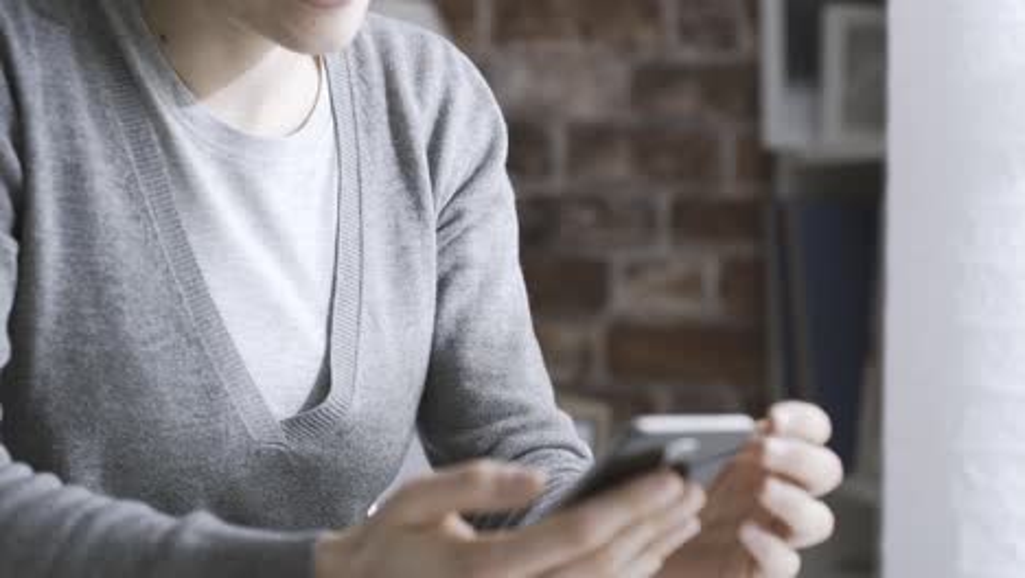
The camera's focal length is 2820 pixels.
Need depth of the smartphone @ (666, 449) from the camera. 1.57 m
